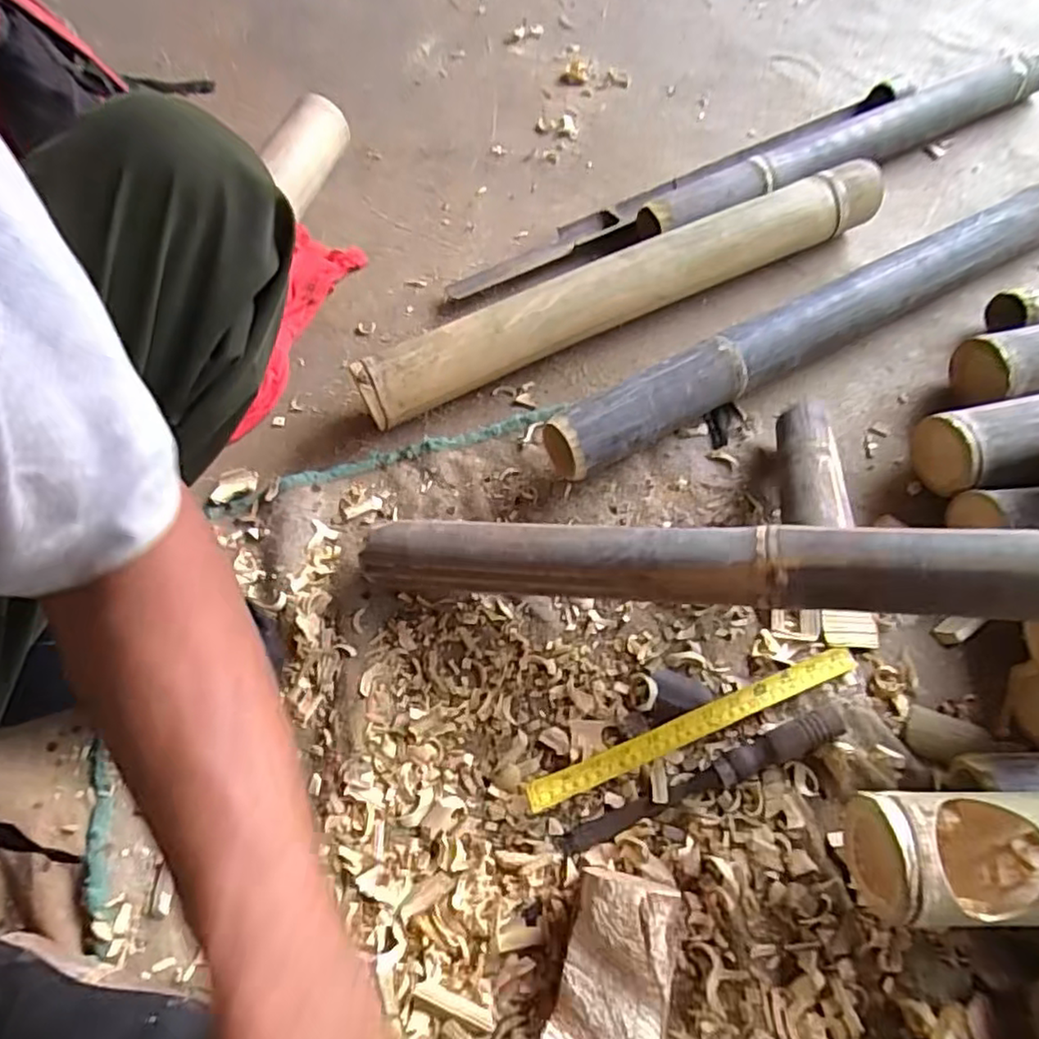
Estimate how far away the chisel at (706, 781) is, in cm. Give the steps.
Edges: (565, 854), (841, 715)
Physical span ≈ 23.8 cm
Apparent span = sqrt((841 - 565)^2 + (854 - 715)^2) = 309 px
Focal length ≈ 650 px
Distance = focal length * physical span / apparent span = 650 * 23.8 / 309 = 50.1 cm
